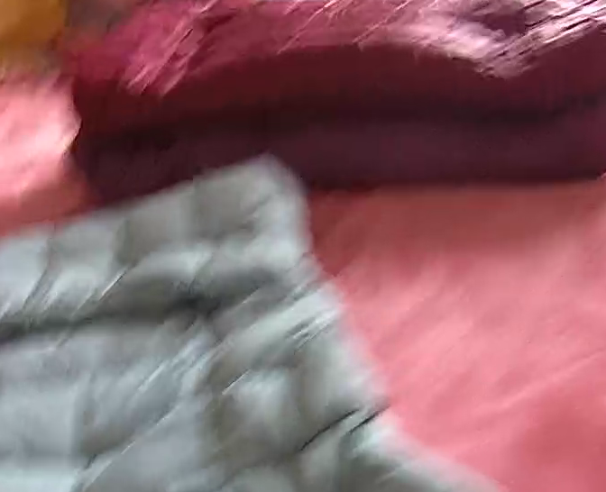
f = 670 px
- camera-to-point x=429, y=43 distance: 50.0 cm
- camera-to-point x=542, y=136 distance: 49.5 cm
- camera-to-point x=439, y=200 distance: 48.6 cm
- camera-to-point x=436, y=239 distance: 43.0 cm
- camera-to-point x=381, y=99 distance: 51.1 cm
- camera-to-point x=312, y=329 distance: 27.5 cm
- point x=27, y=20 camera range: 179.2 cm
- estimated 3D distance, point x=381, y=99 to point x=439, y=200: 9.3 cm
